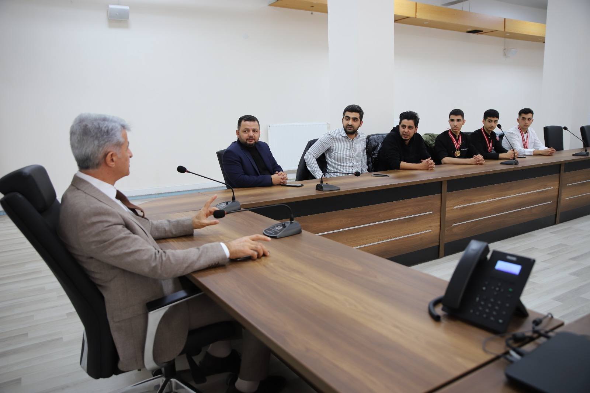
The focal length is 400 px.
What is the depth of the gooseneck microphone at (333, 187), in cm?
287.5
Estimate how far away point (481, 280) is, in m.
0.991
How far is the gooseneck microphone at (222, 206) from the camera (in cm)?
236.9
